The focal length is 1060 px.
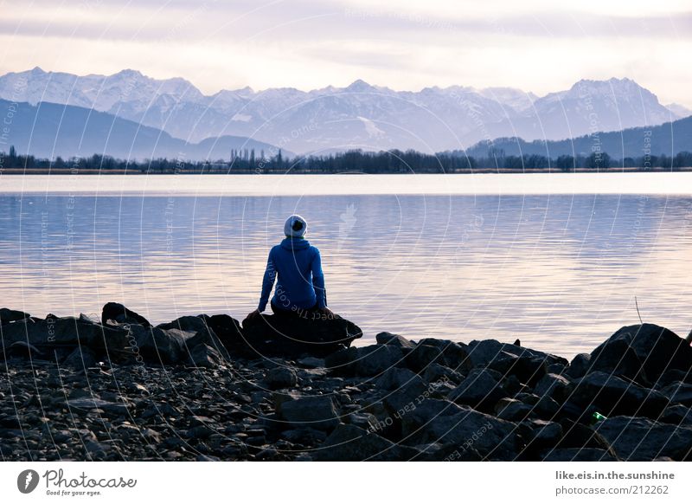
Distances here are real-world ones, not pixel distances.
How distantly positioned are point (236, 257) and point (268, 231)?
40.1 feet

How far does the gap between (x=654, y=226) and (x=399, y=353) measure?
39.9 metres

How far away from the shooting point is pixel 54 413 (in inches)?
506

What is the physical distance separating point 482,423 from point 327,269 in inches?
850

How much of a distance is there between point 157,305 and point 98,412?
13791 mm

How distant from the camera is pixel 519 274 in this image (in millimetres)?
32875

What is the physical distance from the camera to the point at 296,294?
1850 cm

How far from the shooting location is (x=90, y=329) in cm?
1734

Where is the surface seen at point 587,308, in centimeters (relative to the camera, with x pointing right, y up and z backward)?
(598, -140, -2628)

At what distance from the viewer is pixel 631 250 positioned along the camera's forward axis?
41.2 m

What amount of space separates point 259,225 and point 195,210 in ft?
60.3

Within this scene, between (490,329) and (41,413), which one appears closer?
(41,413)

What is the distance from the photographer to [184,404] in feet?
45.3

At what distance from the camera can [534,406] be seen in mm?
13398

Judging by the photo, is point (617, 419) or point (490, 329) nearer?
point (617, 419)

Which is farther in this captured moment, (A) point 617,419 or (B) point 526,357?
(B) point 526,357

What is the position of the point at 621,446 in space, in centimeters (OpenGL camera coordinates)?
(315, -222, -1216)

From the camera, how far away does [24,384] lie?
48.1ft

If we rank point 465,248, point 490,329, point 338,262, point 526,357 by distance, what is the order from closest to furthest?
point 526,357, point 490,329, point 338,262, point 465,248

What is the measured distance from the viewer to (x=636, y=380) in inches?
615

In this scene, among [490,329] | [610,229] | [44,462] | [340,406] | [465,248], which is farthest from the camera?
[610,229]

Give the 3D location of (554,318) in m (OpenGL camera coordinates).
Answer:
(4.88, -1.54, -24.78)

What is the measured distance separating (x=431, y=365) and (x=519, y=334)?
7147mm
